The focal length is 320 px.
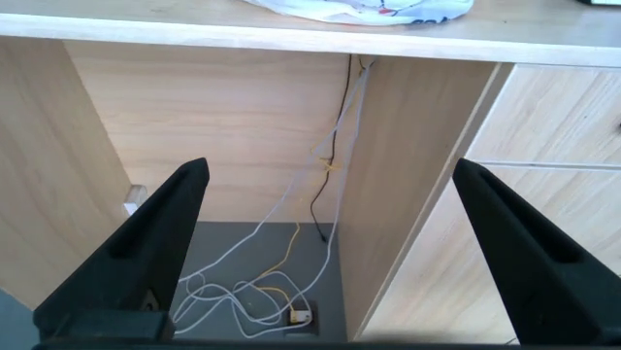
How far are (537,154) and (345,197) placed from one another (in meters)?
0.74

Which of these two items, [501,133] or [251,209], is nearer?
[501,133]

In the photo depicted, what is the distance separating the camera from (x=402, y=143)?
1.961ft

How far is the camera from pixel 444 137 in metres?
0.43

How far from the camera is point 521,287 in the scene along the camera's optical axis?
91 millimetres

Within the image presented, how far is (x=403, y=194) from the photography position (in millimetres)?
584

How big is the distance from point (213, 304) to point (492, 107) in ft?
3.33

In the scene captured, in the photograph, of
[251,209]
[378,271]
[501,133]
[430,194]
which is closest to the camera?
[501,133]

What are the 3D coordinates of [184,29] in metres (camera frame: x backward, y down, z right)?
(-0.260, -0.121, -0.100)

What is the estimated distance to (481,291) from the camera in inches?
26.06

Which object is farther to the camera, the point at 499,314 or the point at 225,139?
the point at 225,139

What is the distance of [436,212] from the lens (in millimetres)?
468

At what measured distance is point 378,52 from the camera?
27.7 cm

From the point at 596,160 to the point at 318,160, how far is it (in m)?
0.74

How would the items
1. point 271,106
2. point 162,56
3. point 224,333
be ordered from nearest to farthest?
point 162,56 → point 271,106 → point 224,333

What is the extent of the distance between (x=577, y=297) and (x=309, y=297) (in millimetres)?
1102

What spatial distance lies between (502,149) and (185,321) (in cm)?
102.8

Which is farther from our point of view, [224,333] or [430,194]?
[224,333]

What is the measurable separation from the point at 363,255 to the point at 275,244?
455mm

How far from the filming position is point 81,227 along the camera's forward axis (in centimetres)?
85.6

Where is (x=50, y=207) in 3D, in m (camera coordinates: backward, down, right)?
(-0.751, 0.055, -0.591)

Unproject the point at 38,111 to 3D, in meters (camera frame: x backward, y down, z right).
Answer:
(-0.717, -0.155, -0.592)

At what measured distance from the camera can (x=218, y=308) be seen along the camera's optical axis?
107.5 cm
